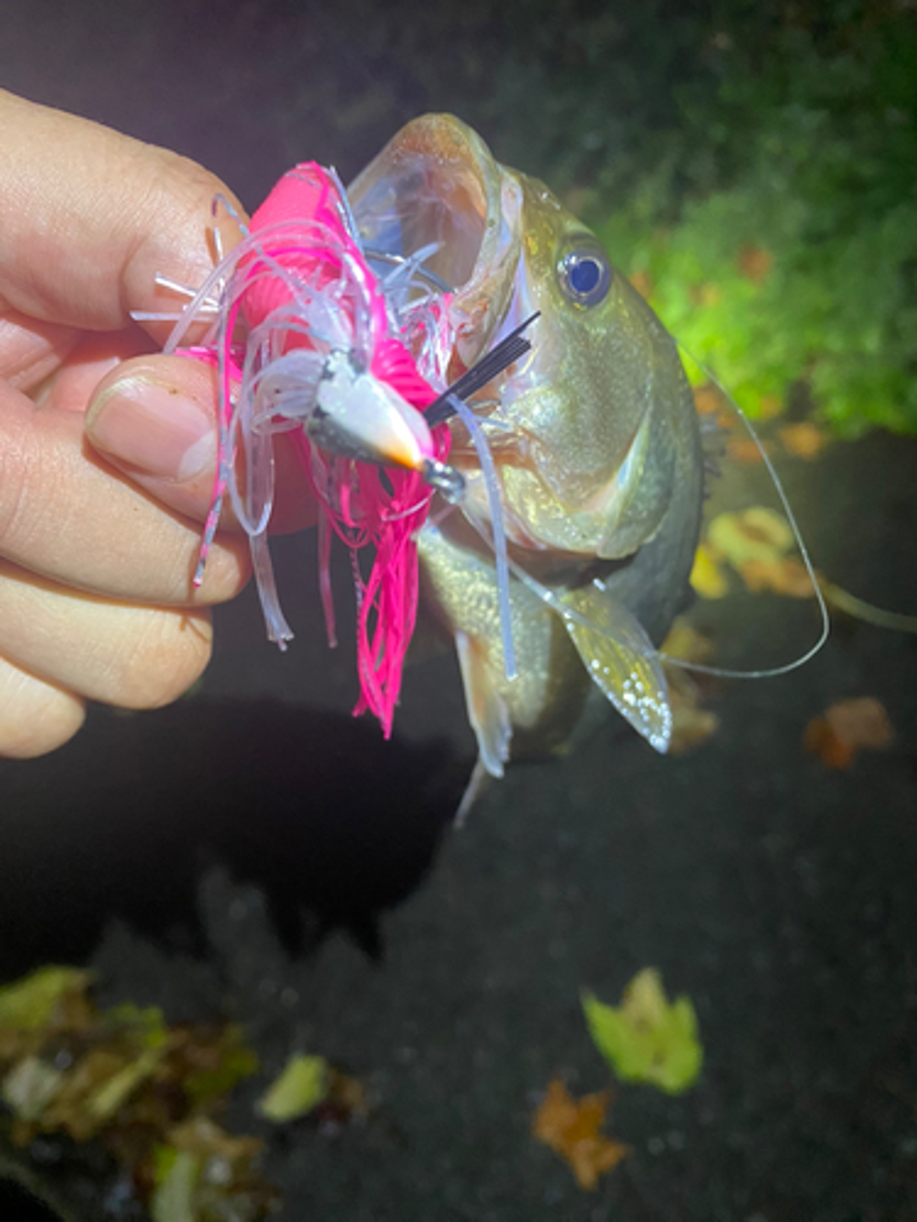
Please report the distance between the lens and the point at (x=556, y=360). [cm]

Around 15.2 cm.

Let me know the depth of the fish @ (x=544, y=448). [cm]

15.4 cm from the camera.

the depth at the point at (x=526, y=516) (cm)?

It's about 15.9 cm away.

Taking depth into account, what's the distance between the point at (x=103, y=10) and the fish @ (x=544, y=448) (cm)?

Straight line: 14.4 cm.

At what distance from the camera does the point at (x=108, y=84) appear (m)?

0.195 m or so.

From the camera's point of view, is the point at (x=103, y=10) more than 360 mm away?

no

